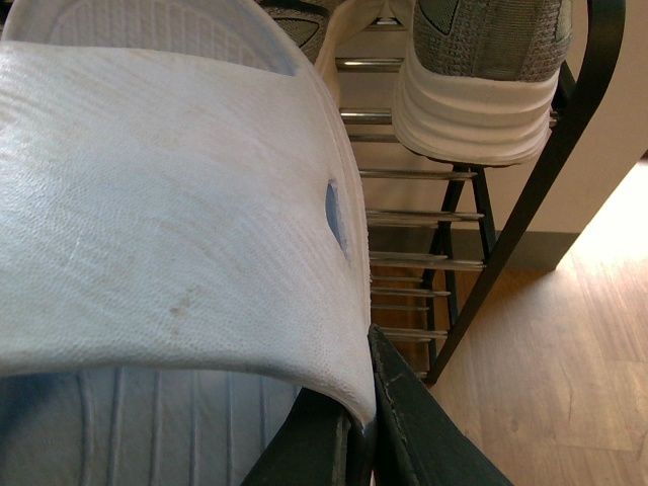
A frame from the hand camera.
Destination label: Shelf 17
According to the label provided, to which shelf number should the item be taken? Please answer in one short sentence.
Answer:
The item should be taken to shelf 17.
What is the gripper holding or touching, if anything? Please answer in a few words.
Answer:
A white slide sandal.
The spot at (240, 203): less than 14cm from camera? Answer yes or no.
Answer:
Yes.
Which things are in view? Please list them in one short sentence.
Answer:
The view shows a white slide sandal, grey shoes with white soles, a metal rack, a wall with grey skirting, and a wood-look floor.
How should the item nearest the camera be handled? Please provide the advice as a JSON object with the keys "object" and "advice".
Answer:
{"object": "white slide sandal", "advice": "Grip the strap firmly but gently, and keep the sandal clear of the rack while moving it."}
